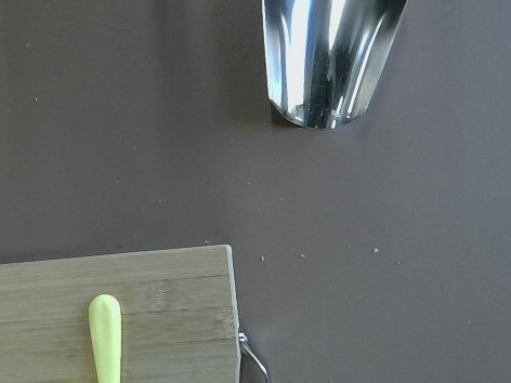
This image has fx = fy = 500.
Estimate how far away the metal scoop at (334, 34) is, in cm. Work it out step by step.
True size ≈ 8.5 cm
Edges: (264, 34), (394, 34)
Size in pixels = 394 − 264 = 130 px
Distance = focal length × true size ÷ size in pixels = 500 × 8.5 ÷ 130 = 32.7 cm
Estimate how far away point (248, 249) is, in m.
0.36
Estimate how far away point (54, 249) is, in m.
0.38
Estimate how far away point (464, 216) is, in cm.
35.0
